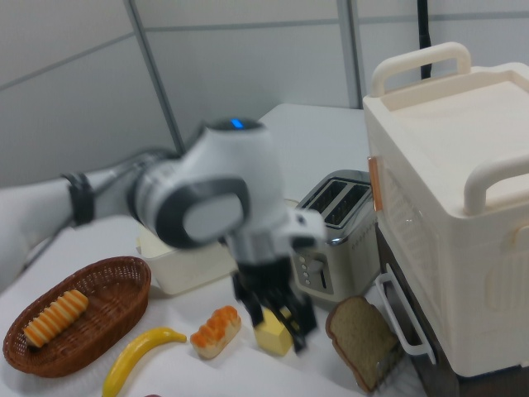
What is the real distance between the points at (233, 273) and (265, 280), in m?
0.097
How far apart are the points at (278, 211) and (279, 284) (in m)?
0.107
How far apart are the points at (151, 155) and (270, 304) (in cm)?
25.6
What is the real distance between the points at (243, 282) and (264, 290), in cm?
3.1
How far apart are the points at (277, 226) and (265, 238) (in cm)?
2.1
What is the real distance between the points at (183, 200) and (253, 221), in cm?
10.7
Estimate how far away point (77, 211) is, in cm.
58.9
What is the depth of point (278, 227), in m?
0.621
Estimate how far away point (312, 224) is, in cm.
63.5
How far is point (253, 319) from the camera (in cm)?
76.5
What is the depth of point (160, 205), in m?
0.533
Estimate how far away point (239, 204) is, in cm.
56.5
